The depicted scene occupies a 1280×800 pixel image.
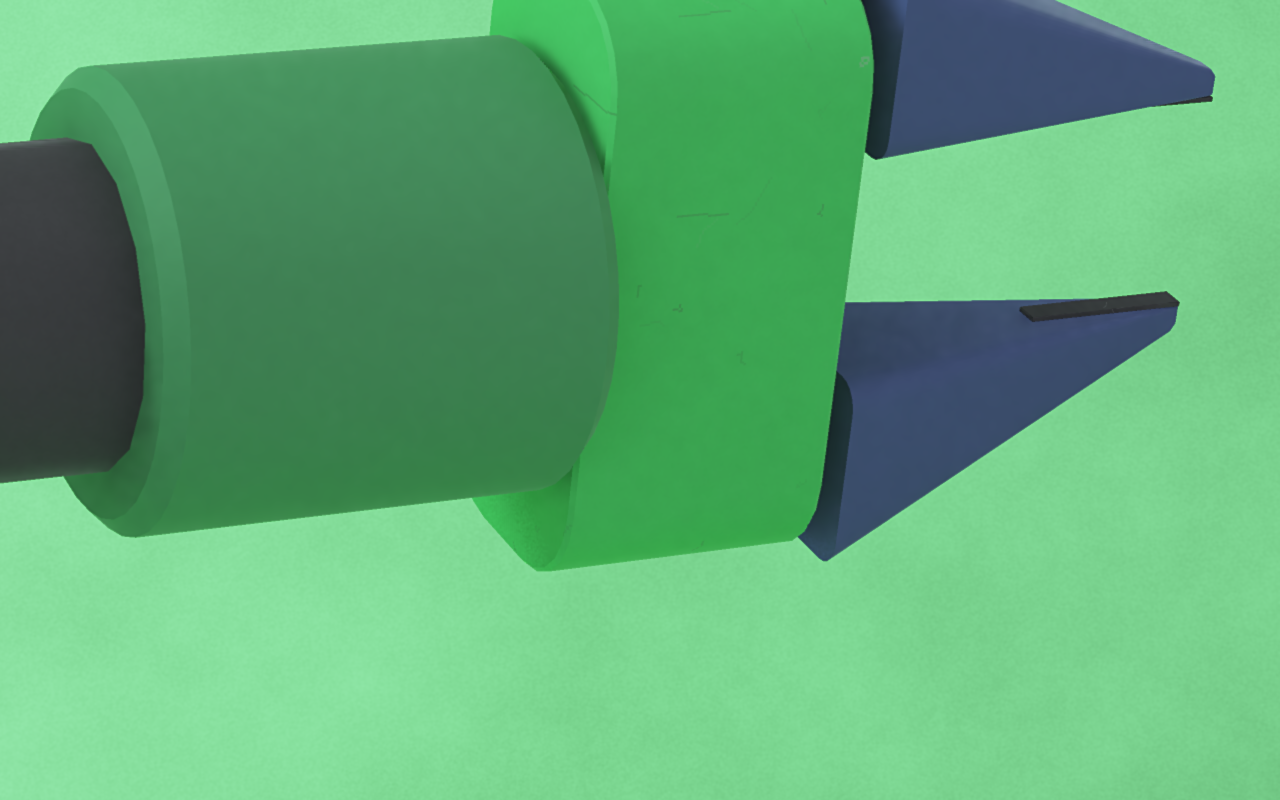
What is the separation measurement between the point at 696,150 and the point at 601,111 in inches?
0.63

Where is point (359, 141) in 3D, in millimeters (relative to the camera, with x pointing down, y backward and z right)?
(-37, -703, -40)

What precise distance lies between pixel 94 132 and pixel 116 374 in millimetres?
36

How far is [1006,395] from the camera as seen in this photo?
0.782 m

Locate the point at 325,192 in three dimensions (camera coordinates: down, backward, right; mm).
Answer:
(-29, -697, -44)

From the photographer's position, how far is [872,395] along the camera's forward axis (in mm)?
763

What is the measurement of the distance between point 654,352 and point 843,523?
53 mm

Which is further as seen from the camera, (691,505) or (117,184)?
(691,505)

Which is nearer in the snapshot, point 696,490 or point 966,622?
point 696,490

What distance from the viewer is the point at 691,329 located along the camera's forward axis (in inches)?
28.96

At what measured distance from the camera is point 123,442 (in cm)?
70.3

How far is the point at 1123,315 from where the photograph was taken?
0.795 meters

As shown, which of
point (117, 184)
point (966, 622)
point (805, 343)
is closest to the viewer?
point (117, 184)

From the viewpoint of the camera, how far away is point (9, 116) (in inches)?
35.89

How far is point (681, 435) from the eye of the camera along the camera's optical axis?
74.3 centimetres

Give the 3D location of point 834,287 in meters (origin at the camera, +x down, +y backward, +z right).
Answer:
(-0.017, -0.744, 0.029)

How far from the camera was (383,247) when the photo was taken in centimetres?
69.8

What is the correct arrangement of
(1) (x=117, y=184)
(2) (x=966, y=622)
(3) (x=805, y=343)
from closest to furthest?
(1) (x=117, y=184)
(3) (x=805, y=343)
(2) (x=966, y=622)

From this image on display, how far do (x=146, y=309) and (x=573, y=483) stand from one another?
0.080 metres

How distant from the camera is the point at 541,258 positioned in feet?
2.323

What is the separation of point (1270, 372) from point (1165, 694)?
65 millimetres

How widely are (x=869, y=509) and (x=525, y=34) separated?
0.314ft

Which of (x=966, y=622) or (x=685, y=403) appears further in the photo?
(x=966, y=622)
